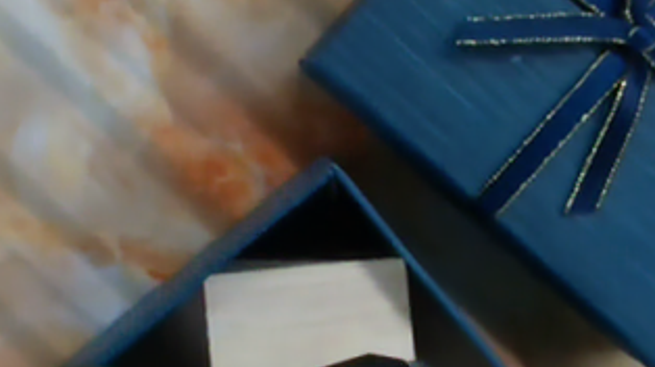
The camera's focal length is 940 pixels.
Q: distance the surface at (585, 90) and the surface at (334, 86)
(Unit: inches)
A: 3.1
Q: How far off is the surface at (293, 21) from the surface at (192, 167)? (Unit: inches)
A: 2.5
Q: Say the depth of the surface at (320, 26). (Unit: inches)
A: 13.1
